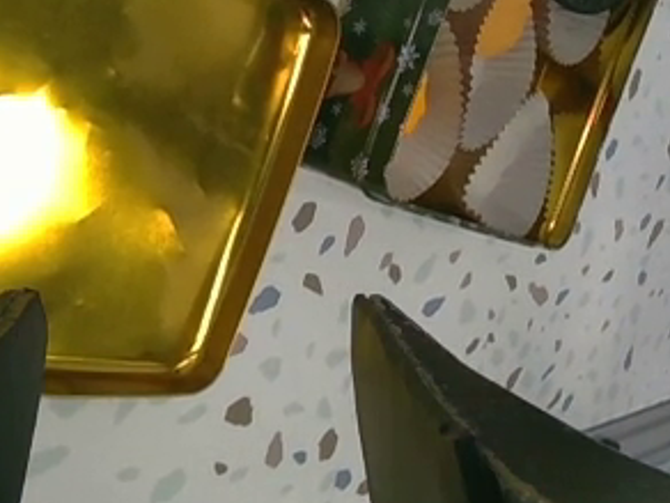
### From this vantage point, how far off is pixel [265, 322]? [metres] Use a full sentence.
Pixel [265, 322] appears at a camera distance of 0.420 metres.

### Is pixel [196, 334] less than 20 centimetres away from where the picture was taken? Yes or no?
No.

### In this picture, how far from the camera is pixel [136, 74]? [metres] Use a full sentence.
Seen from the camera, pixel [136, 74] lies at a depth of 0.318 metres.

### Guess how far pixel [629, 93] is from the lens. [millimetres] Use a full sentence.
From the lens, pixel [629, 93] is about 605 millimetres away.

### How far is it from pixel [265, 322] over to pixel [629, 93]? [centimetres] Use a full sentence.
In the real scene, pixel [265, 322] and pixel [629, 93] are separated by 32.4 centimetres, point to point.

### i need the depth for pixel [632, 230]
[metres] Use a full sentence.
Seen from the camera, pixel [632, 230] lies at a depth of 0.675 metres.

